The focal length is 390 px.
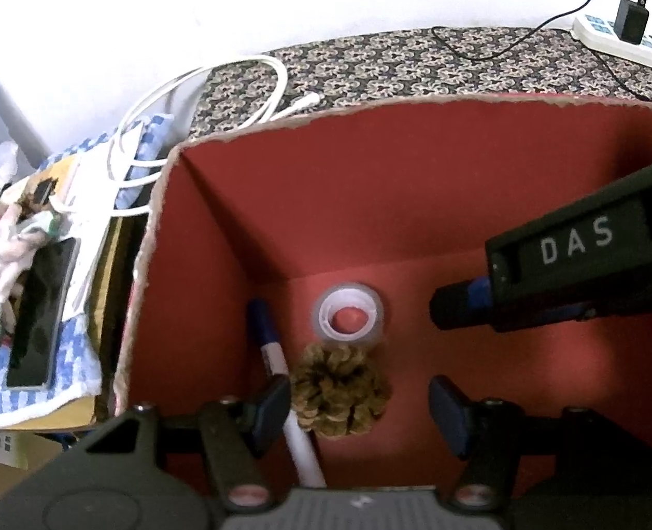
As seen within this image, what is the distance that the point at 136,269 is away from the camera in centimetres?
13.1

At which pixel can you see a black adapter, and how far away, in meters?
[627,32], 0.356 meters

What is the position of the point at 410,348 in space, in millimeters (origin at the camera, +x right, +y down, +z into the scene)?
(52, 51, 229)

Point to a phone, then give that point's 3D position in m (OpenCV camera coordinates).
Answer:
(41,312), at (-0.297, 0.043, 0.317)

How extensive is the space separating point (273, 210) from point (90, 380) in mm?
214

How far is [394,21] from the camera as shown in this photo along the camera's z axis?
0.479 meters

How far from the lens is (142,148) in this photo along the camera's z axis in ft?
1.432

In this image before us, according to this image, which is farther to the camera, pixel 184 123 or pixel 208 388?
pixel 184 123

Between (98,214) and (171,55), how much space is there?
28.4cm

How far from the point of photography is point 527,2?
43.2cm

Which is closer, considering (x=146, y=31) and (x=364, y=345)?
(x=364, y=345)

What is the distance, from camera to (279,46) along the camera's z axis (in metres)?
0.507

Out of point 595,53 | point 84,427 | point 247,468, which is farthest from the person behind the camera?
point 595,53

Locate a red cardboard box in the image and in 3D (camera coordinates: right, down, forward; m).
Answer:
(404, 162), at (0.040, -0.053, 0.191)

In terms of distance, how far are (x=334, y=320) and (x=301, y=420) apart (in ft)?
0.245

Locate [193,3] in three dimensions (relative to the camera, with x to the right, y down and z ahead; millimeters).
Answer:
(-196, -367, 427)

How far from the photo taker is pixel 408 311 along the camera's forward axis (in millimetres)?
243

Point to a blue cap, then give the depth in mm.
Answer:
(269,338), 234 mm

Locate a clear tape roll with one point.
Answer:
[350, 315]

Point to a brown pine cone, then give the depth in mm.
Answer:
(339, 390), 182 mm

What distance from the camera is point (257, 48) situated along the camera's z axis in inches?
19.90

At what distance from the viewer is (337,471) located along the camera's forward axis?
196 mm

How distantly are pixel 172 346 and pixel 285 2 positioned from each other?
0.502 meters
